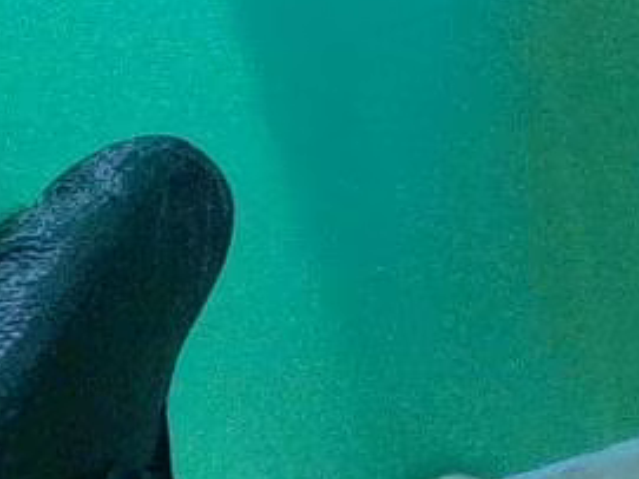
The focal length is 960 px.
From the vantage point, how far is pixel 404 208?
349 millimetres

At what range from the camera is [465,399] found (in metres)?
0.390

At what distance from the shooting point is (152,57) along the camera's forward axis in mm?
321

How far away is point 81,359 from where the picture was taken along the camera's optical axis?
0.075 meters

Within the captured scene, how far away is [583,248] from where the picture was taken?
0.358 metres

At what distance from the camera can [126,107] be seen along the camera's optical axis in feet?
1.073

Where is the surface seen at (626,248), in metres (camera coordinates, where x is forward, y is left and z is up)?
(0.358, -0.116, -0.004)

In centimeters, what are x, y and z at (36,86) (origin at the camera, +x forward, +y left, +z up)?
(32.2, 9.1, 5.1)

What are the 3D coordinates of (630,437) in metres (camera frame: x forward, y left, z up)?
(0.403, -0.130, -0.083)

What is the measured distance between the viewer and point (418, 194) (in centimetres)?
34.6

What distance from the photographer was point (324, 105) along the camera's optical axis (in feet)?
1.083

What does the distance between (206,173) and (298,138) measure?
0.232 meters

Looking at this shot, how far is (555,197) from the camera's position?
34.7cm
